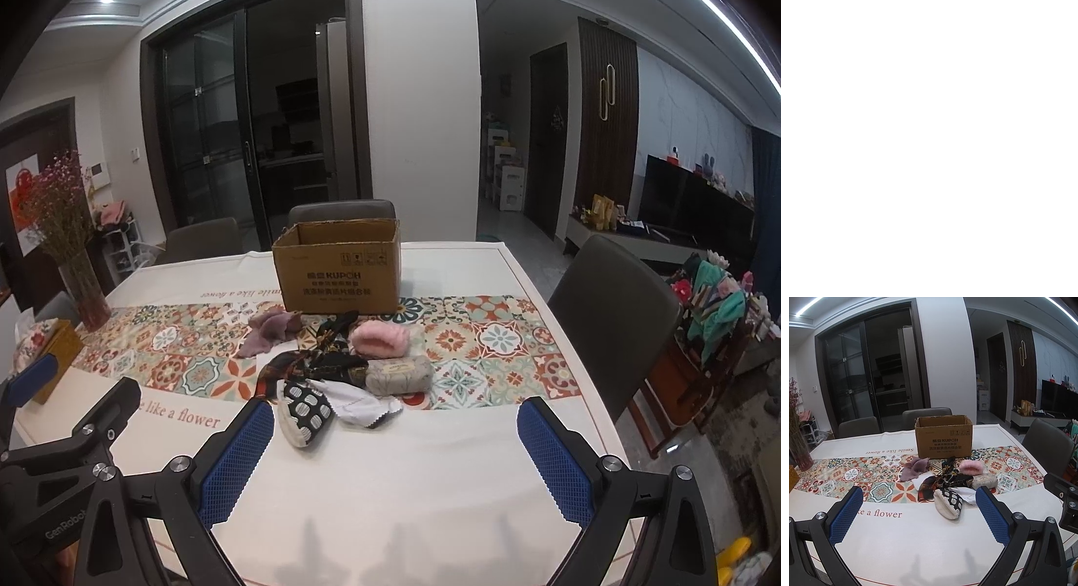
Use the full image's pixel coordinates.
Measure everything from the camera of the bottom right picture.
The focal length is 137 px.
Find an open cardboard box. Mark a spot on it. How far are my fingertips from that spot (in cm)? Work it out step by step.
Where the fingertips would meet: pixel (918, 483), depth ≈ 13.1 cm
Open cardboard box: pixel (943, 437), depth ≈ 53.5 cm
Ahead = object depth - fingertip depth = 53.5 - 13.1 = 40.4 cm
Right of the fingertips ≈ 9.6 cm
Down from the fingertips ≈ -7.8 cm
Total distance = sqrt(ahead^2 + right^2 + down^2) = sqrt(40.4^2 + 9.6^2 + (-7.8)^2) = 42.3 cm
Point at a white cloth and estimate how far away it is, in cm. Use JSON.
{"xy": [966, 494], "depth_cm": 38.4}
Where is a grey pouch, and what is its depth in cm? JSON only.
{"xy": [984, 481], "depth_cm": 39.5}
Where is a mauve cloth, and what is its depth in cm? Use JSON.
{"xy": [915, 468], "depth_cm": 51.5}
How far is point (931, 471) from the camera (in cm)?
53.1
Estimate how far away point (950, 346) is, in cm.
123.2
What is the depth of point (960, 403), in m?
1.584
